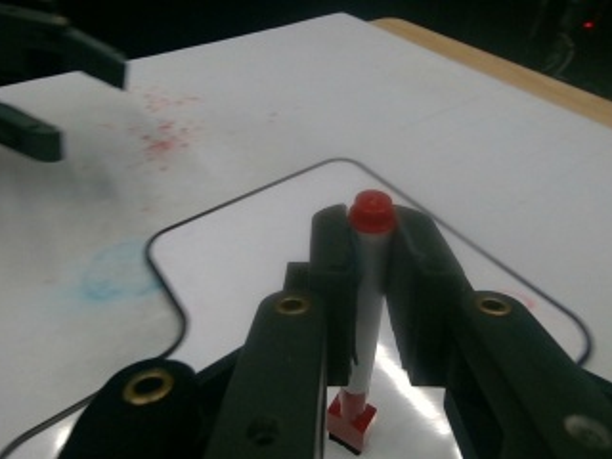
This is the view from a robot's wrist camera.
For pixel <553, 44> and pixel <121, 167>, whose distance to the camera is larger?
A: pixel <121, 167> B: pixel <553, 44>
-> B: pixel <553, 44>
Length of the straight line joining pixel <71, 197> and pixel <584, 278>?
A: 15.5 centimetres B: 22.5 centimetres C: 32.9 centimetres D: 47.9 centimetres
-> C: 32.9 centimetres
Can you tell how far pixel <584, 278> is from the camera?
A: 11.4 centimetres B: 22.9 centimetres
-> B: 22.9 centimetres
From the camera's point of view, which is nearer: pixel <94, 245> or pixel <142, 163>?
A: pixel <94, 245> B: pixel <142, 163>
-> A: pixel <94, 245>
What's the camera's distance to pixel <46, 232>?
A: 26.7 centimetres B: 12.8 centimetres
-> A: 26.7 centimetres
